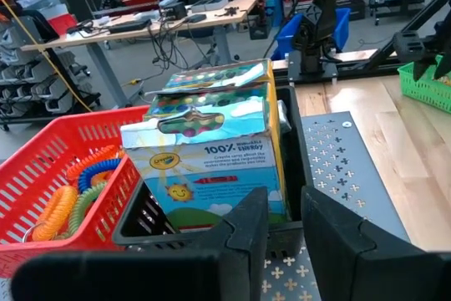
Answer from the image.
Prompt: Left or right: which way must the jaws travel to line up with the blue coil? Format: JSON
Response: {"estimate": "left"}

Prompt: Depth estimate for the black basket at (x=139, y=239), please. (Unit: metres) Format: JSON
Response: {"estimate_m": 0.143}

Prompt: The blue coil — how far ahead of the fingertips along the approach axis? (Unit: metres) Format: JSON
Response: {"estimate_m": 0.123}

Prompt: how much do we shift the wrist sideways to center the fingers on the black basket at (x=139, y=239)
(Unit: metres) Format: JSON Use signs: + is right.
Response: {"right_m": -0.075}

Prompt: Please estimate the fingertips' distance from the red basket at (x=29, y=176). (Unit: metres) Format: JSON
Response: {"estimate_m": 0.237}

